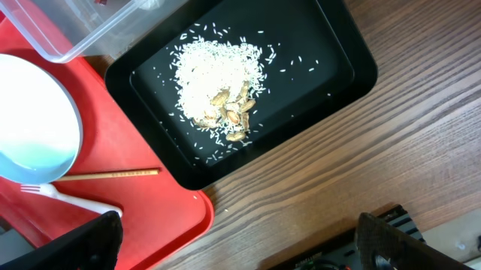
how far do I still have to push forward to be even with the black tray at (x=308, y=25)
~24.0 cm.

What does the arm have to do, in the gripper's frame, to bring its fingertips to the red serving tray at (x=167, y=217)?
Left by 11.1 cm, down by 20.5 cm, forward by 21.8 cm.

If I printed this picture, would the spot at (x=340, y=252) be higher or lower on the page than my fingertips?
Lower.

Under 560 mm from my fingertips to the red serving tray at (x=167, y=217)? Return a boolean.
True

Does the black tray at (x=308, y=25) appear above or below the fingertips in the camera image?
Above.

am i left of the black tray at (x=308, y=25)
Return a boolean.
True

